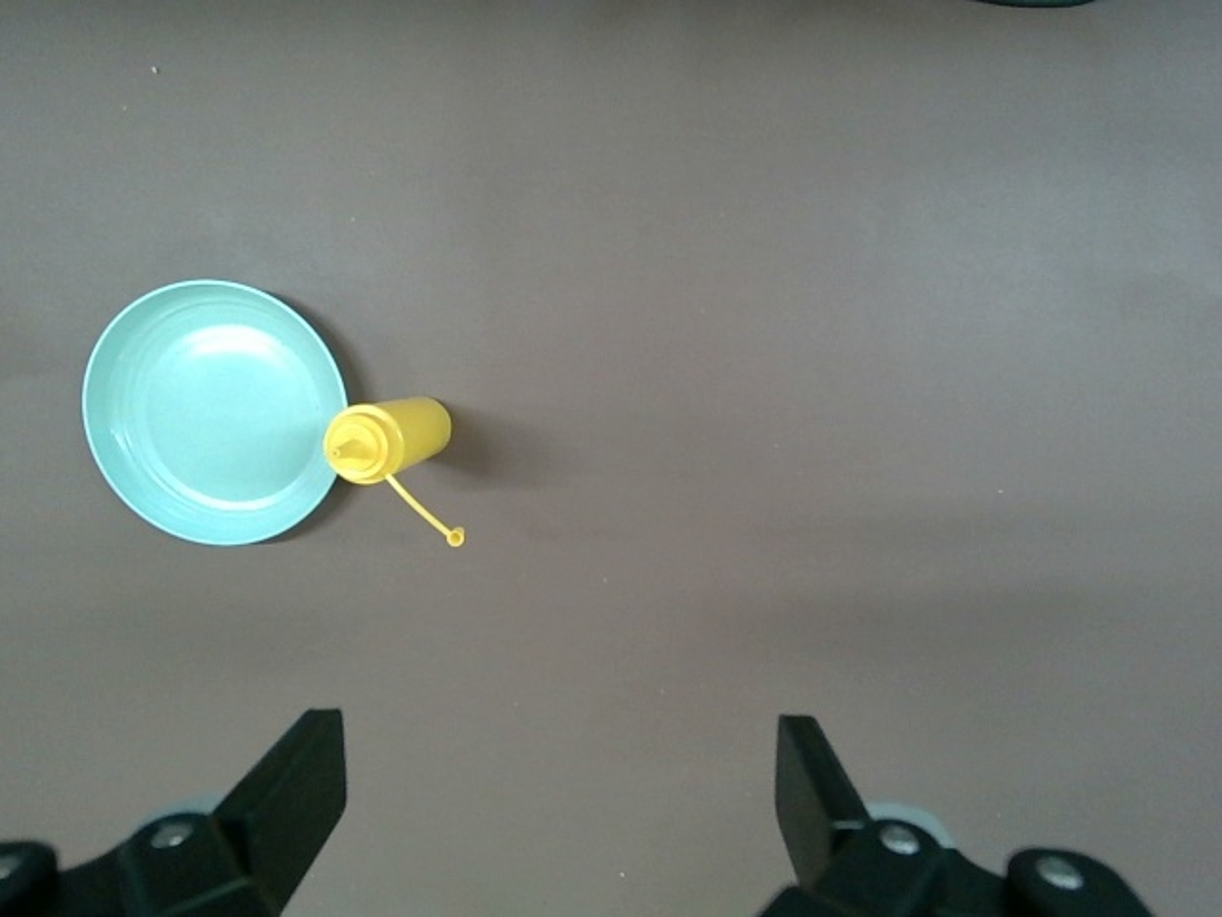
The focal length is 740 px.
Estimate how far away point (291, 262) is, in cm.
55.7
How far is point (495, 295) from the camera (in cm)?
55.9
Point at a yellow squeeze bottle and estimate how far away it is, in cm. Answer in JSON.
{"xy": [375, 440], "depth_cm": 42.5}
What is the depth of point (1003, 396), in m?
0.57
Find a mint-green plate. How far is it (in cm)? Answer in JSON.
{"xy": [214, 390], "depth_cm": 56.3}
